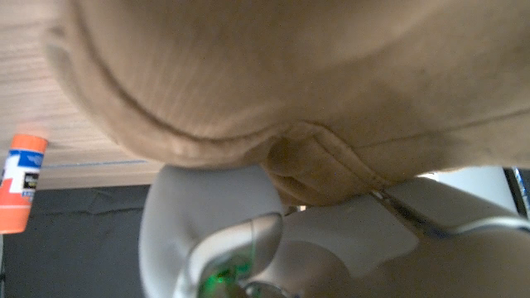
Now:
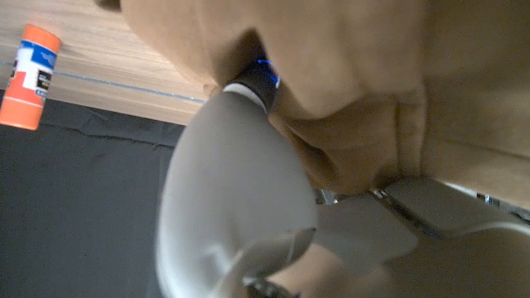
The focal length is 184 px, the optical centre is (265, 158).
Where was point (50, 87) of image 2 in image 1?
[53, 178]
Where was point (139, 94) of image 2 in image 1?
[132, 167]
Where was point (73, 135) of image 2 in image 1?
[80, 217]
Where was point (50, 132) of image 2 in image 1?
[58, 221]
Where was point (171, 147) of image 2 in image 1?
hidden
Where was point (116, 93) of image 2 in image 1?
[111, 171]
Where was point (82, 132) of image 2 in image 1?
[89, 212]
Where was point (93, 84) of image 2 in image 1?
[88, 168]
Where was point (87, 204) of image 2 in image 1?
[98, 287]
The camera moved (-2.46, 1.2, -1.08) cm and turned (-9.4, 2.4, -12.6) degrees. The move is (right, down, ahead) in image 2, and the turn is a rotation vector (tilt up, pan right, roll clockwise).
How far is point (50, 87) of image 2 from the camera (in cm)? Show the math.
Same point in image 1: (53, 178)
Lens distortion: small, but non-square pixels can throw off triangulation
Depth ≈ 43.5 cm
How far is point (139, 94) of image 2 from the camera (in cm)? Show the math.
Same point in image 1: (132, 167)
Lens distortion: small, but non-square pixels can throw off triangulation
Depth ≈ 34.8 cm
